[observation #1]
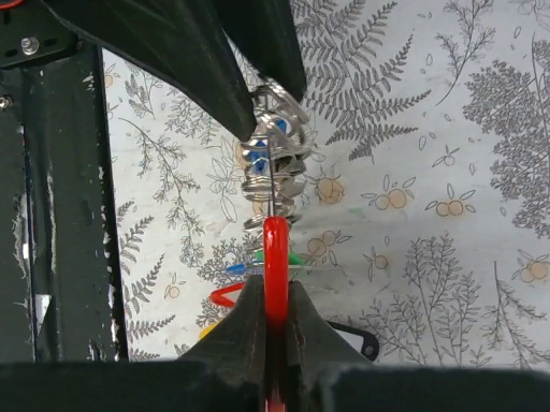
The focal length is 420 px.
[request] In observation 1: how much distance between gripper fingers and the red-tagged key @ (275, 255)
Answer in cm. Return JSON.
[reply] {"value_cm": 4.8}
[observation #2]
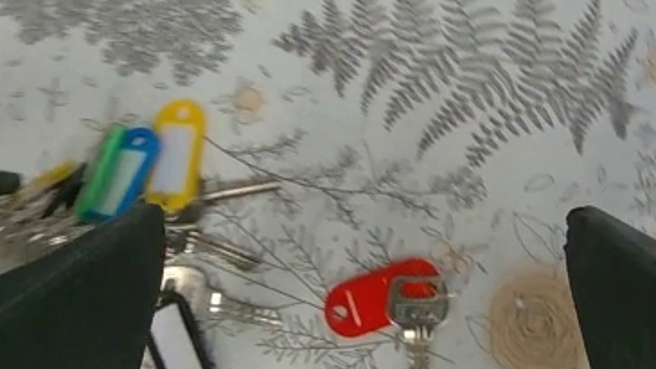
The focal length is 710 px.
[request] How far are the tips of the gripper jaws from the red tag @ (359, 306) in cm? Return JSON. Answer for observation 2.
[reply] {"value_cm": 14.0}
